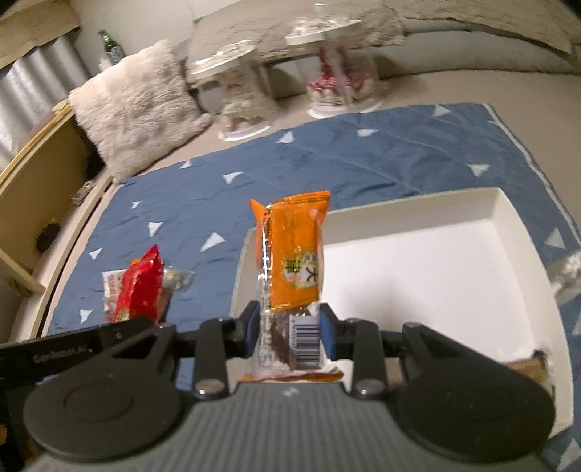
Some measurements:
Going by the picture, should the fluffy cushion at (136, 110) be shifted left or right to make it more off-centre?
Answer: Left
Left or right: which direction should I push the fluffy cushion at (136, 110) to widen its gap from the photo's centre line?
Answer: Left
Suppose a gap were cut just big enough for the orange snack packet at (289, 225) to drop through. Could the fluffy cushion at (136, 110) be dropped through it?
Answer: No
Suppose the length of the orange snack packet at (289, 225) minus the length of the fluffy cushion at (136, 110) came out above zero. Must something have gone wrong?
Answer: Yes
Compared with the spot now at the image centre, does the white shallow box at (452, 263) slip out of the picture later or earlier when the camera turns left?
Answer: Earlier
